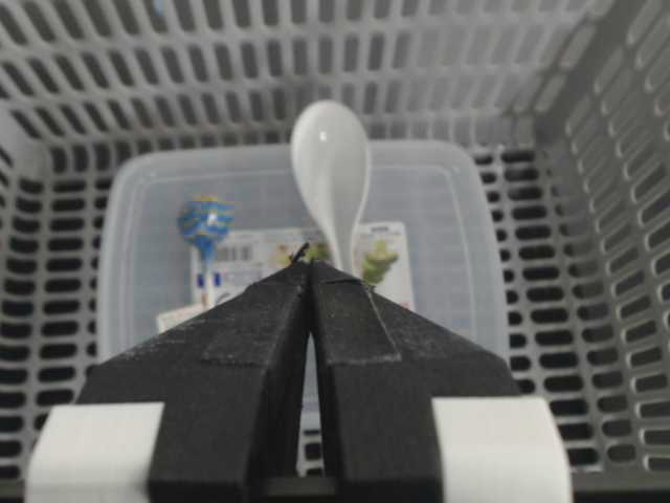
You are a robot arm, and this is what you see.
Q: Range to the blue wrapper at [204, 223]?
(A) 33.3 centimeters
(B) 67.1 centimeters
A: A
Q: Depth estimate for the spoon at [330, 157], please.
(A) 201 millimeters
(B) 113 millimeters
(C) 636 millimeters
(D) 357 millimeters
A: D
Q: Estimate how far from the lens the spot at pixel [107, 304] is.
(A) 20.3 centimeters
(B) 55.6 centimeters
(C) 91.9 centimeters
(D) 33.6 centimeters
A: D
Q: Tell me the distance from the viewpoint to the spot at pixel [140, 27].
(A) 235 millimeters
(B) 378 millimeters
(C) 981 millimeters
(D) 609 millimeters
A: B
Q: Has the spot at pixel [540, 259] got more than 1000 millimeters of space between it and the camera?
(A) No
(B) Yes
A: A
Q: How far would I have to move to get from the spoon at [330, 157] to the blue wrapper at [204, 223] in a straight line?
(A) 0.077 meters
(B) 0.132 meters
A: A
